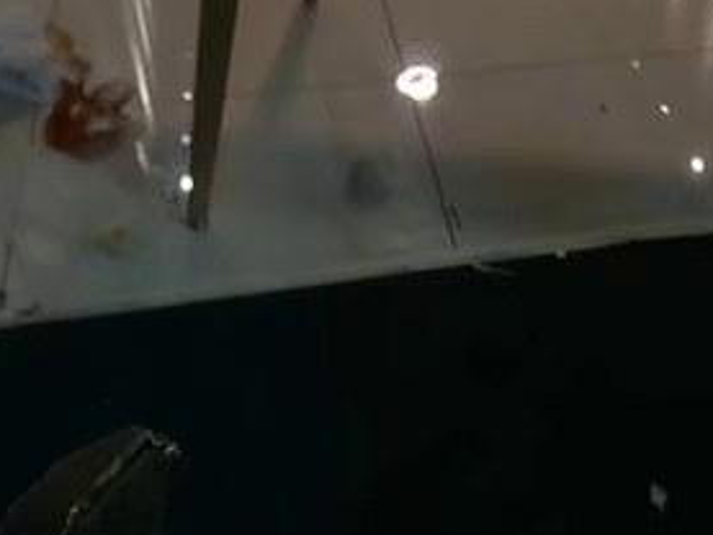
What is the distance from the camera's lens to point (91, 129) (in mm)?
1560

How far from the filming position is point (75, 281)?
1323mm

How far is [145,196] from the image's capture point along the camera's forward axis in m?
1.44

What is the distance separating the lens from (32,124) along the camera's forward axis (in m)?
1.59

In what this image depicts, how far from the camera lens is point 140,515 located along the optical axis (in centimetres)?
11.9

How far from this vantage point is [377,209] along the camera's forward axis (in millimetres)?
1399

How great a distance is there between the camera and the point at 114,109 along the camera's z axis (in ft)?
5.23
